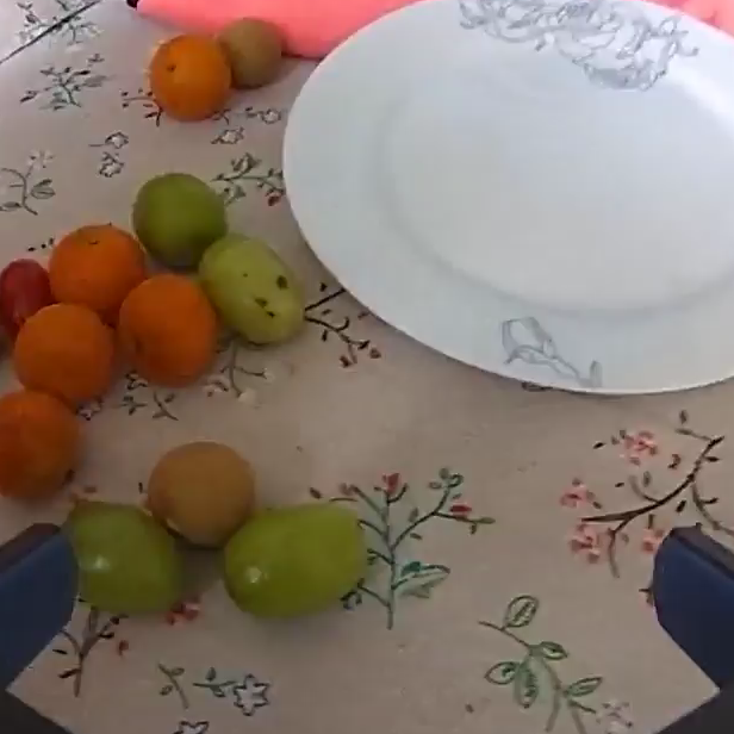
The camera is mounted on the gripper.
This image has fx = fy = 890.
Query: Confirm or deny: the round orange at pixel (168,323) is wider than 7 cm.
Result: Nope.
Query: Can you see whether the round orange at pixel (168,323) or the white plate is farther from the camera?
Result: The white plate.
